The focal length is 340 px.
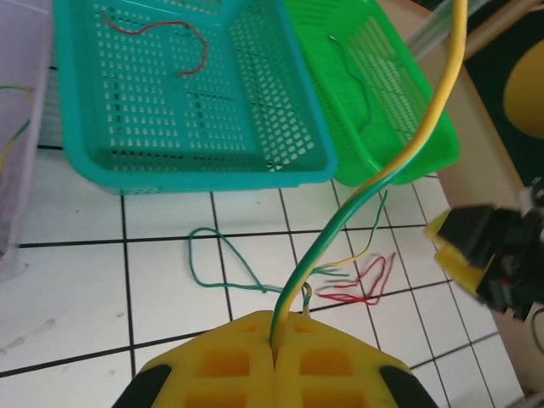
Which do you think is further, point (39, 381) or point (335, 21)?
point (335, 21)

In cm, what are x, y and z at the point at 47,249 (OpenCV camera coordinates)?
(-19.9, 3.9, 29.7)

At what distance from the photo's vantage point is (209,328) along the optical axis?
34.1 centimetres

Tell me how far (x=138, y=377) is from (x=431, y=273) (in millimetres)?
574

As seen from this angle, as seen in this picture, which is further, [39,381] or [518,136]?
[518,136]

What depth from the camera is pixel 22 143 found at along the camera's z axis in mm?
316

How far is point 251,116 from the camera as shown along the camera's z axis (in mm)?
466

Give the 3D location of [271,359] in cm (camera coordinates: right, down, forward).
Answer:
(0.0, 3.1, 6.7)

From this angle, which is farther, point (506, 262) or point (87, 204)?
point (87, 204)

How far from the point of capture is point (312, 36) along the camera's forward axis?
2.081 ft

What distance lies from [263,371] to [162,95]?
1.357 feet

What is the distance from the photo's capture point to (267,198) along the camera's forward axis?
440mm

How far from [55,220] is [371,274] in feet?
1.290

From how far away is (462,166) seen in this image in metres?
0.693

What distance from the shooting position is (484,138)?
65.9cm

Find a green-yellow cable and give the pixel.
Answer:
(297,285)

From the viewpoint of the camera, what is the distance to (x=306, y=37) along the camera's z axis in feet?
2.043

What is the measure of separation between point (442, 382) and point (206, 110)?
0.499 m
